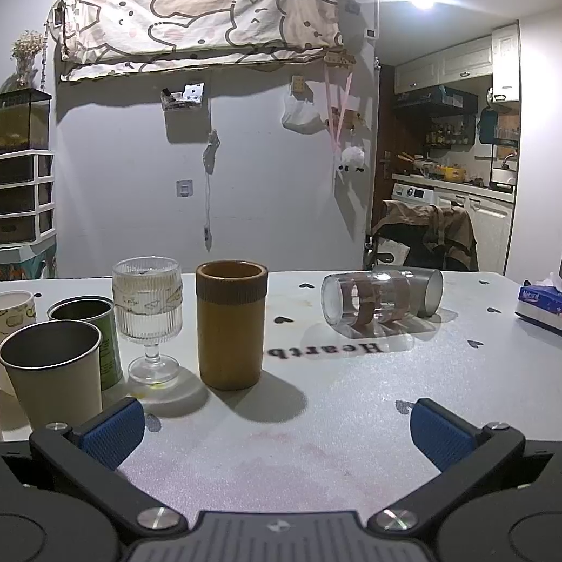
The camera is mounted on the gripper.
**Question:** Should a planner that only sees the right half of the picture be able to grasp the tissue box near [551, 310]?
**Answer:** yes

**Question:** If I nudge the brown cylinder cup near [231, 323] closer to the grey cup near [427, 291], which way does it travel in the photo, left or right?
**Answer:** right

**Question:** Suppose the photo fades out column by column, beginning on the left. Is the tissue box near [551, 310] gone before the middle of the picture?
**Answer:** no

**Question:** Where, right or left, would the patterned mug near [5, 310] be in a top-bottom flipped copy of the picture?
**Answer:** left

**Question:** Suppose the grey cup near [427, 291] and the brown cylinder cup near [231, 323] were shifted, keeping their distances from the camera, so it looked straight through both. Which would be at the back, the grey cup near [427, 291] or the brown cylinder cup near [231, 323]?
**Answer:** the grey cup

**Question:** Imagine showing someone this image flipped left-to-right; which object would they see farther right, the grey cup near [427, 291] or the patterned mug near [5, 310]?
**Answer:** the patterned mug

